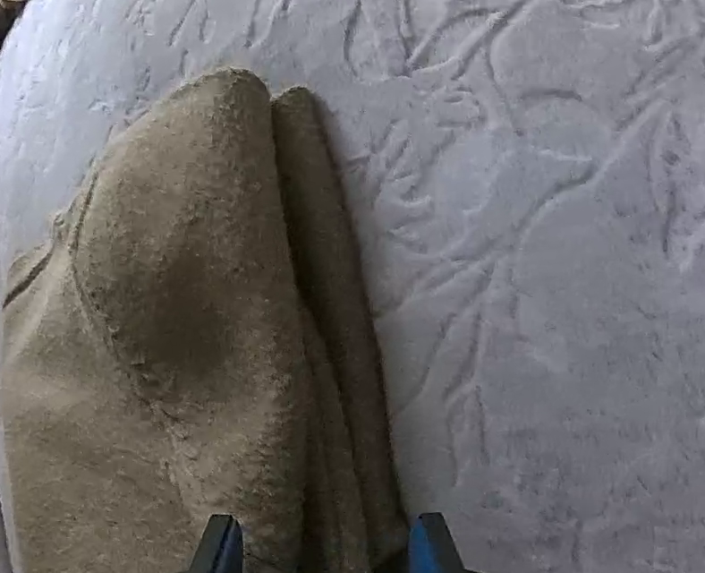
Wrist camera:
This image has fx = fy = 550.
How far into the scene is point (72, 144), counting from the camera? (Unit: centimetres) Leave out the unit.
32.8
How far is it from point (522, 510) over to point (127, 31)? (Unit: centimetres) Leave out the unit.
32.8
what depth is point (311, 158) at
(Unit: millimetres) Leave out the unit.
168
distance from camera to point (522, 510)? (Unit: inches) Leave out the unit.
4.5
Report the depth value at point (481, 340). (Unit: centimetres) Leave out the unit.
13.0
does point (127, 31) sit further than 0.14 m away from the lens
yep
